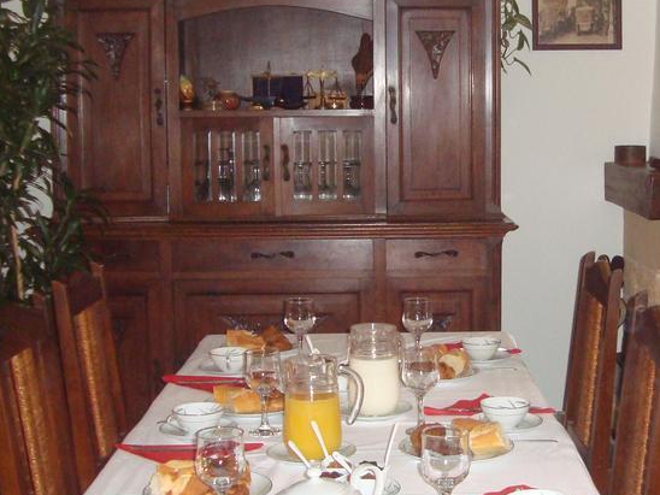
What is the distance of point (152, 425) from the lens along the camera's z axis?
2.32 meters

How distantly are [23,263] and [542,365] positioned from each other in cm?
200

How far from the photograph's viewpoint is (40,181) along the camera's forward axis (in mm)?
4436

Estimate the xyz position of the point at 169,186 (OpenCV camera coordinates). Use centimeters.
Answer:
(-56, -21, 405)

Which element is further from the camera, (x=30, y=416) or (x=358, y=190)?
(x=358, y=190)

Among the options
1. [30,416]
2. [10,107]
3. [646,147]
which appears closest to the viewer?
[30,416]

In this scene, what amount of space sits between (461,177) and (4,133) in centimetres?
149

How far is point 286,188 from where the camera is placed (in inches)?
162

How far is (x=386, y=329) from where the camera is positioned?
2.35m

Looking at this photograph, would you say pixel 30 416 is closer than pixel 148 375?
Yes

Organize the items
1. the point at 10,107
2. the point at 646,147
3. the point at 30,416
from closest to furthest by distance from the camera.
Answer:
the point at 30,416
the point at 10,107
the point at 646,147

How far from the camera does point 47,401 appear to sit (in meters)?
2.37

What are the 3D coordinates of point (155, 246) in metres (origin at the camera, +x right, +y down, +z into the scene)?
(-0.59, -0.01, 4.00)

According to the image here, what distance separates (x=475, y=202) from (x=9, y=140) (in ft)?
5.00

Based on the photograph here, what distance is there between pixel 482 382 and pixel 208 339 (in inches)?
34.1

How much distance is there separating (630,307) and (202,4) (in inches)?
82.4

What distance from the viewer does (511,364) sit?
9.13 feet

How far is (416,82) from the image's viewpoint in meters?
3.94

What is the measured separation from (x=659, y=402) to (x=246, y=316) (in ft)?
7.01

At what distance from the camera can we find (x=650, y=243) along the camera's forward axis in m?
3.86

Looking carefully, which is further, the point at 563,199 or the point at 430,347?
the point at 563,199

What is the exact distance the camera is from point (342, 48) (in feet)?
14.6

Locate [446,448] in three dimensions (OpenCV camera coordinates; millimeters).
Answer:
(162, 280, 1594)
